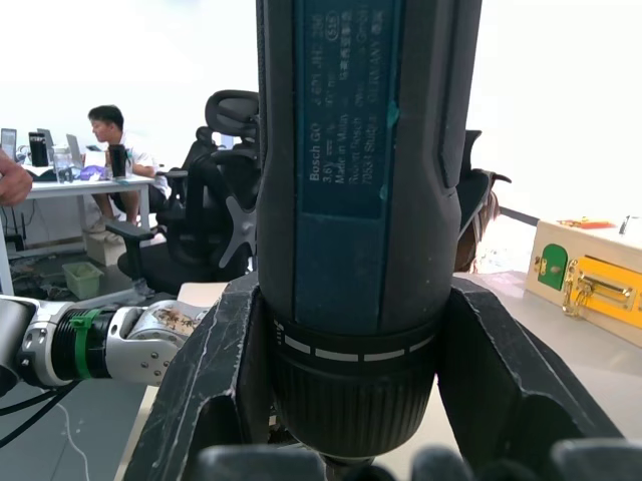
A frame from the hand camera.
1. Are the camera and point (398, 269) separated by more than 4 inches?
no
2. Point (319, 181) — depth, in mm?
It's roughly 62 millimeters from the lens.
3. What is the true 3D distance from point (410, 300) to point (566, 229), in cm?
Somewhere around 69.4 centimeters.
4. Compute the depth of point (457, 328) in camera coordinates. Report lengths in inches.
Estimated at 3.0 inches.
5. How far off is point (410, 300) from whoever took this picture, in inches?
Point (410, 300) sits about 2.7 inches away.
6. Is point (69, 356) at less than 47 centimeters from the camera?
yes
